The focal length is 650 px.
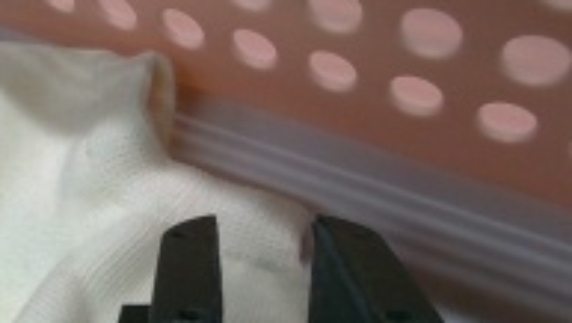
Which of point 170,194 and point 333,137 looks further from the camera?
point 333,137

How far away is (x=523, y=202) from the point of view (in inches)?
4.95

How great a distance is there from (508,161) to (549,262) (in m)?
0.020

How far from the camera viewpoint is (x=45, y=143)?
0.119 metres

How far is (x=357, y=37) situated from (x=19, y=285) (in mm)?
71

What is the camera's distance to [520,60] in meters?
0.097

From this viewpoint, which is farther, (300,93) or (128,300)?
(300,93)

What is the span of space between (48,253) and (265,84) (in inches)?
2.05

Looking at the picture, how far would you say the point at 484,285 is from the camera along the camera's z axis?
11.9 centimetres

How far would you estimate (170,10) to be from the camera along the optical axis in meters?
0.120

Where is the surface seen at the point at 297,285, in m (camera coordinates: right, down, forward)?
(0.002, 0.020, 0.104)

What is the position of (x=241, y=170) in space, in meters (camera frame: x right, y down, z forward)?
(-0.009, 0.002, 0.133)

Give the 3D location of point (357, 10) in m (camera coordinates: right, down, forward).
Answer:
(0.010, -0.022, 0.102)

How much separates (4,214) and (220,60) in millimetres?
51

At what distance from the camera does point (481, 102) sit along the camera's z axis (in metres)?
0.108

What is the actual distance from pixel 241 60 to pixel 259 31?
0.42 inches

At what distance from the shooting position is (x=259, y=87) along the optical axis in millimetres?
129

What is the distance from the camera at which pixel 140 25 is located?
0.419 feet

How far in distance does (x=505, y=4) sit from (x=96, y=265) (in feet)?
0.228

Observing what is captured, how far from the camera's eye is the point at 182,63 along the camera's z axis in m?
0.134

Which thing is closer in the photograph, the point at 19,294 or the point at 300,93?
the point at 19,294
